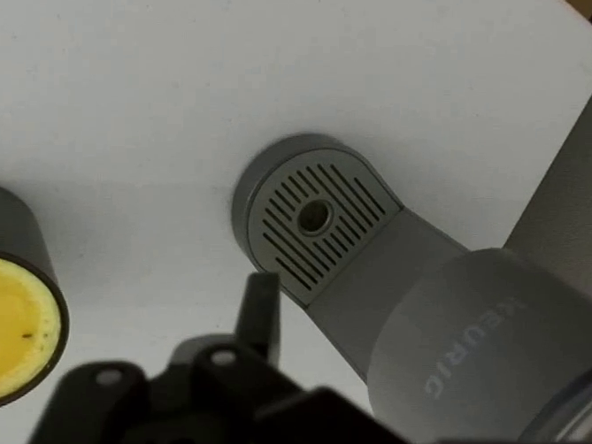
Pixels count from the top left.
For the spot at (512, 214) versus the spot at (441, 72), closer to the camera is the spot at (441, 72).
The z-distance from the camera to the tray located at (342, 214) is 46.1 centimeters.
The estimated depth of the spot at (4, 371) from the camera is 32.7 centimeters.
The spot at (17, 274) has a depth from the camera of 31.2 centimeters.
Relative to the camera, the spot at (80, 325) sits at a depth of 44.1 centimeters.
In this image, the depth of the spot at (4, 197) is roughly 37.8 centimeters.
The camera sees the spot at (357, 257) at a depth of 47.3 centimeters.
